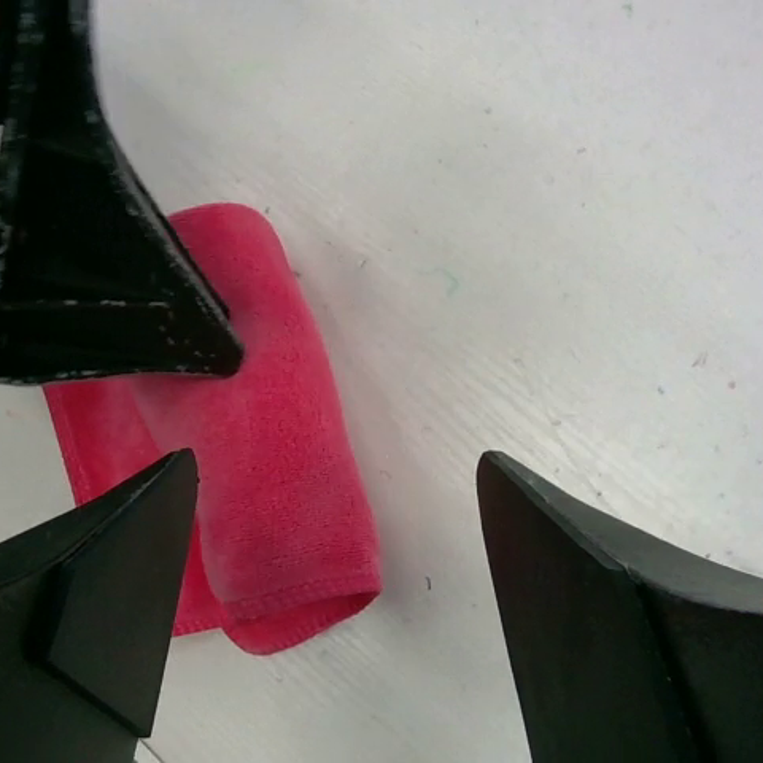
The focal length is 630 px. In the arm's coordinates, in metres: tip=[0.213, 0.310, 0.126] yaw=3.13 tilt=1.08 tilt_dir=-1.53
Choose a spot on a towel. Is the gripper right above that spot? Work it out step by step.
Towel: pixel (285, 541)
Going straight down, the gripper lands at: (356, 481)
Offset right in the image ≈ -0.021 m
Offset up in the image ≈ -0.018 m
Image right, in the arm's axes = (cos(yaw), sin(yaw)) = (cos(3.13), sin(3.13)) = (-1.000, 0.012)
Image up, in the arm's axes = (-sin(yaw), cos(yaw)) = (-0.012, -1.000)
Move = offset right × image right + offset up × image up = -0.021 × (-1.000, 0.012) + (-0.018) × (-0.012, -1.000) = (0.021, 0.018) m
Target = tip + move = (0.213, 0.310) + (0.021, 0.018) = (0.234, 0.328) m
Distance to move = √(0.021² + 0.018²) = 0.028 m
Lined up (within 0.02 m)? 0.028 ≥ 0.02, so no
